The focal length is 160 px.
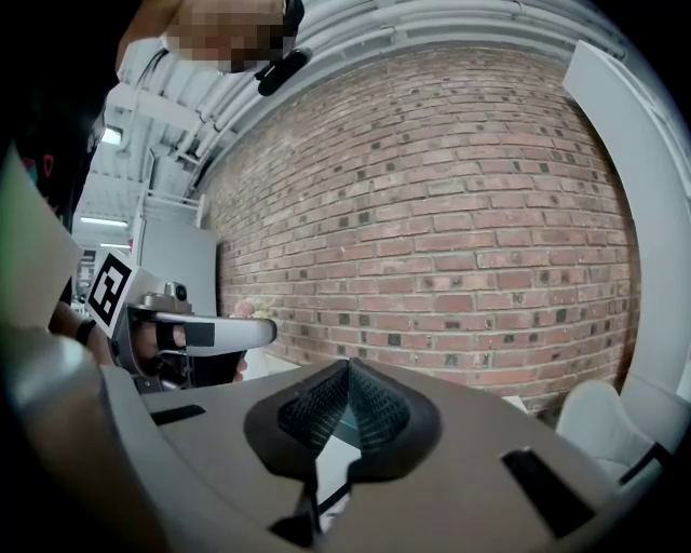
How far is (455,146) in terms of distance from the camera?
40.7cm

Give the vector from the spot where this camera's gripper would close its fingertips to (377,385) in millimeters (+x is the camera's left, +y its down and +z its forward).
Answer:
(-22, 3, -30)

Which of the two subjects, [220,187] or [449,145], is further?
[220,187]

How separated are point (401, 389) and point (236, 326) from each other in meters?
0.12

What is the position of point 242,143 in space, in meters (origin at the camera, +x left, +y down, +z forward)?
(0.978, -1.241, 1.087)

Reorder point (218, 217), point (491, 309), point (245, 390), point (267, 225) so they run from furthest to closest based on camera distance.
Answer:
point (218, 217)
point (267, 225)
point (491, 309)
point (245, 390)

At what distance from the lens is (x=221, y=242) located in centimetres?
107.6

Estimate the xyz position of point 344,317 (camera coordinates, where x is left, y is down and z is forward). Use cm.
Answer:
(1.3, 14.2, 58.2)

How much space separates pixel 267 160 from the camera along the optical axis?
0.85m

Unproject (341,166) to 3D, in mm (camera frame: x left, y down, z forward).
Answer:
(29, -460, 600)

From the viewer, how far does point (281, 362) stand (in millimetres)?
698

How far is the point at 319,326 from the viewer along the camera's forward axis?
635 mm

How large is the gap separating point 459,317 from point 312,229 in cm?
61.6

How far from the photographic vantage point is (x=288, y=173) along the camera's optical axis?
2.439 feet

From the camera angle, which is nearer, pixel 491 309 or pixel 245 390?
pixel 245 390

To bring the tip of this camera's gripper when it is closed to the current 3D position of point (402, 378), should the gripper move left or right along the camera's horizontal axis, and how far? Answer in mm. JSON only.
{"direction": "right", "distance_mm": 36}

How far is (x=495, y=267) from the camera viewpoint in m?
0.37

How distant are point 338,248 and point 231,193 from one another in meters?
1.15

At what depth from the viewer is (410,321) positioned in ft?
1.58

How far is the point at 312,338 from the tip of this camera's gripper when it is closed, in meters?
0.60

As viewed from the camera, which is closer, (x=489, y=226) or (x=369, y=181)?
(x=489, y=226)

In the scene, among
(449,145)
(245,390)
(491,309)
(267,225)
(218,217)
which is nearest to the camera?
(245,390)

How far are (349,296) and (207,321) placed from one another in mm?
487

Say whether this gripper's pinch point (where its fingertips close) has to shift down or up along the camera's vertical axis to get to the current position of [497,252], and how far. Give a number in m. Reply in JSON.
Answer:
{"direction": "up", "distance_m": 0.126}

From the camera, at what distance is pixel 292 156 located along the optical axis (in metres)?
0.74

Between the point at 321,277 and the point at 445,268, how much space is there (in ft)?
1.43

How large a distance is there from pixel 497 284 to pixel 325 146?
34.38 inches
